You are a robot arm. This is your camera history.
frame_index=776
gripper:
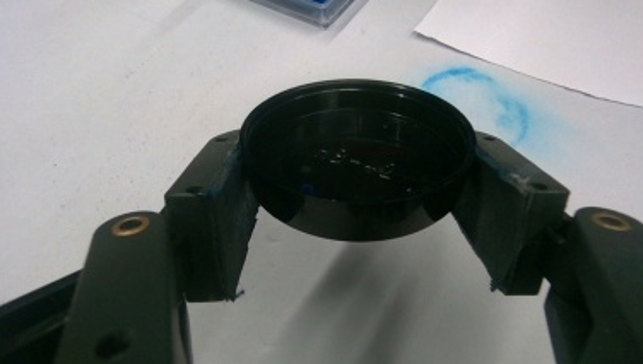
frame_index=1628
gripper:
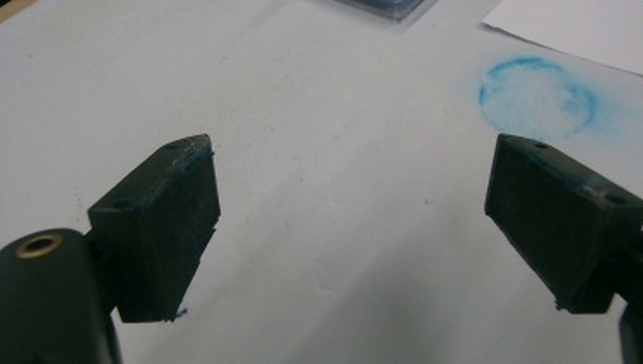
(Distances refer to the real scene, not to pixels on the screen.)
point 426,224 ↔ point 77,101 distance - 22.5 centimeters
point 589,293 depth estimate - 7.3 centimeters
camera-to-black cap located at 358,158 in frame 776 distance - 9.5 centimeters
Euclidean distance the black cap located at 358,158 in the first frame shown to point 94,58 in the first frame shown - 18.1 centimeters
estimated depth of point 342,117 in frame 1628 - 17.7 centimeters
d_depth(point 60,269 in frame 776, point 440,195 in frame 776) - 7.4 centimeters
